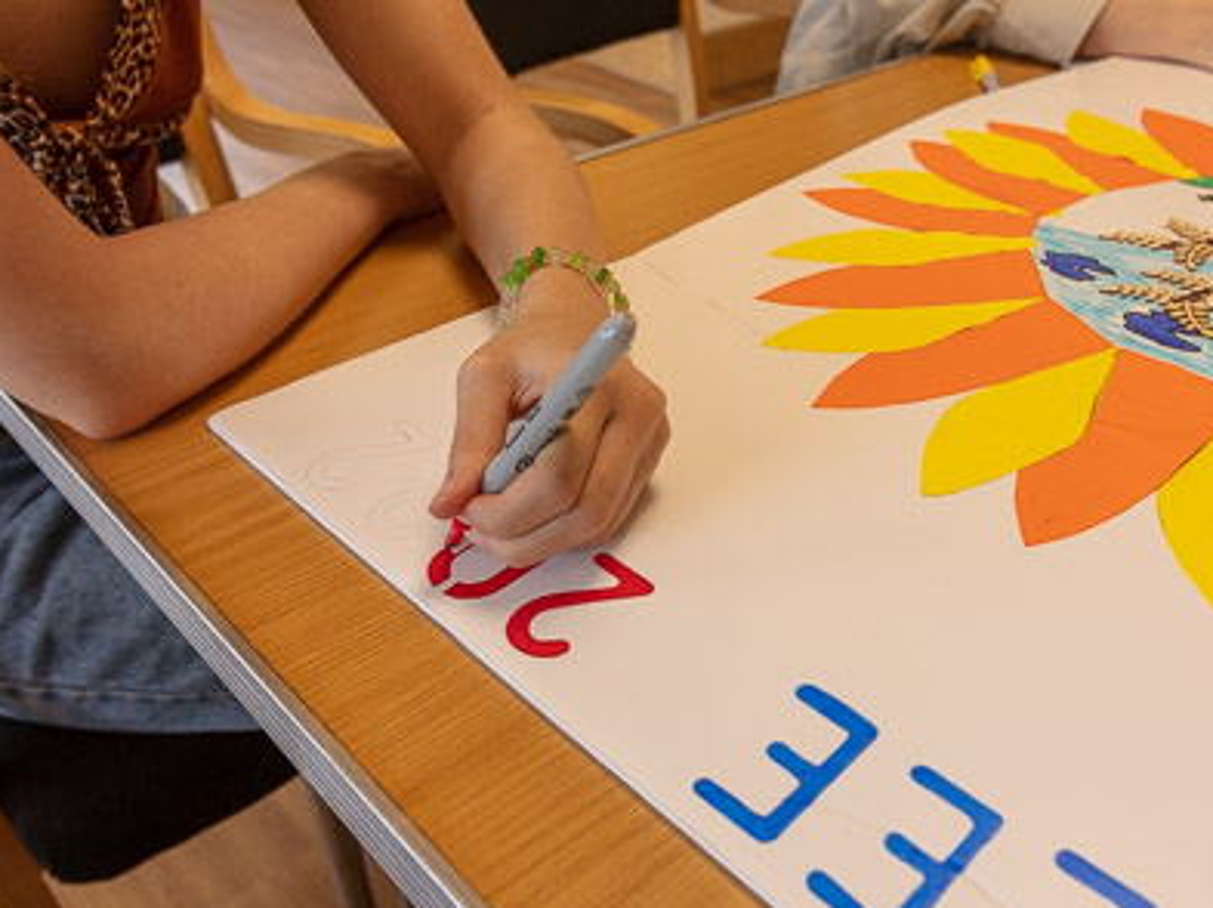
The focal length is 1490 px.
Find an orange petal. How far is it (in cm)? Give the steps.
Location: (967, 359)
Opposite edges: (816, 403), (1087, 328)
Size in the image = sqrt((1087 - 816)**2 + (403 - 328)**2) = 281 px
True size ~ 13.1 cm
Distance = focal length * true size / size in the image = 1490 * 13.1 / 281 = 69.5 cm
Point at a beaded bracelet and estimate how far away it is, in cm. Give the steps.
Location: (557, 260)
Opposite edges: (501, 282), (615, 279)
Size in the image = sqrt((615 - 501)**2 + (282 - 279)**2) = 114 px
True size ~ 5.6 cm
Distance = focal length * true size / size in the image = 1490 * 5.6 / 114 = 73.2 cm
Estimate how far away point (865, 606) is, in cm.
55.1
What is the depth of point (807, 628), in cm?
54.3
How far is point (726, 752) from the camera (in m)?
0.505
